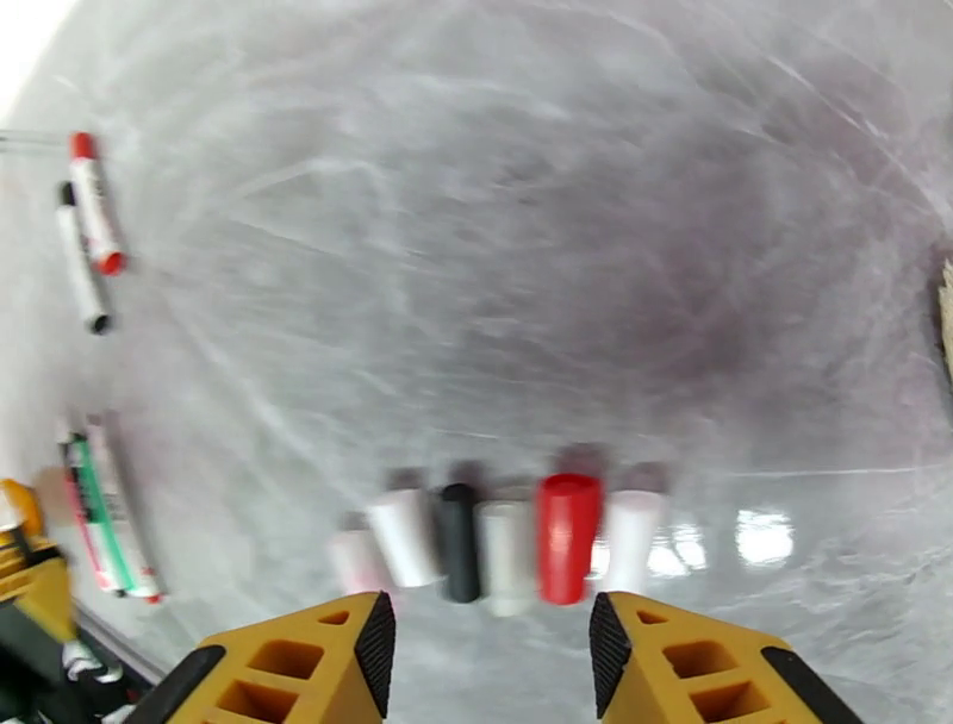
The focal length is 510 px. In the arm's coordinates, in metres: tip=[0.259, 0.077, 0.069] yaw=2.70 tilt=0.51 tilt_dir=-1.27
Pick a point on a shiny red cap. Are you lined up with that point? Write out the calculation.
Shiny red cap: pixel (567, 536)
Spot straight below the gripper: (560, 525)
Offset right in the picture ~ 0.003 m
Offset up in the picture ~ -0.003 m
Picture right, in the arm's axes = (cos(yaw), sin(yaw)) = (cos(2.70), sin(2.70)) = (-0.904, 0.427)
Picture up, in the arm's axes = (-sin(yaw), cos(yaw)) = (-0.427, -0.904)
Move = offset right * picture right + offset up * picture up = 0.003 * (-0.904, 0.427) + (-0.003) * (-0.427, -0.904) = (-0.001, 0.004) m
Target = tip + move = (0.259, 0.077) + (-0.001, 0.004) = (0.258, 0.081) m
Distance to move = sqrt((-0.001)**2 + 0.004**2) = 0.004 m
Lined up (within 0.02 m)? 0.004 < 0.02, so yes
